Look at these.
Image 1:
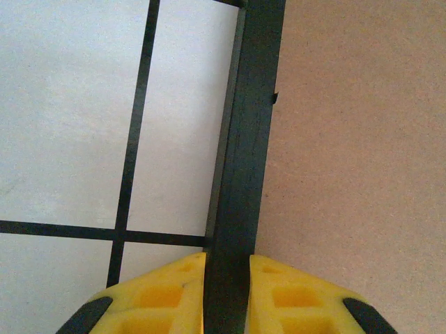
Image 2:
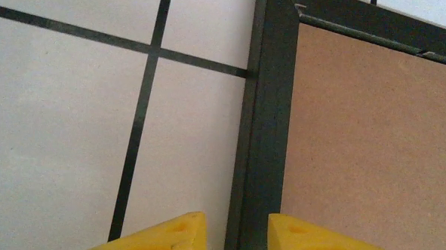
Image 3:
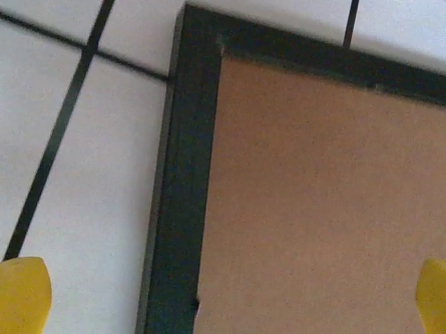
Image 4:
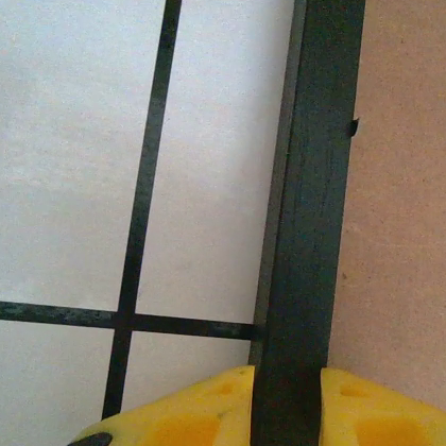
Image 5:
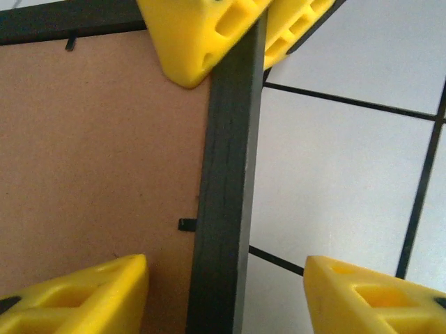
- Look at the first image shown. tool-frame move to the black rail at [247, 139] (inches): right: 0.3 / up: 1.5 / forward: 0.8
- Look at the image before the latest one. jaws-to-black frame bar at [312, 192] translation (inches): right: 0.3 / up: 1.5 / forward: 0.9
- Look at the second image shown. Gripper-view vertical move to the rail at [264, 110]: up
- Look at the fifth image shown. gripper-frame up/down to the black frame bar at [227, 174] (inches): up: 1.2
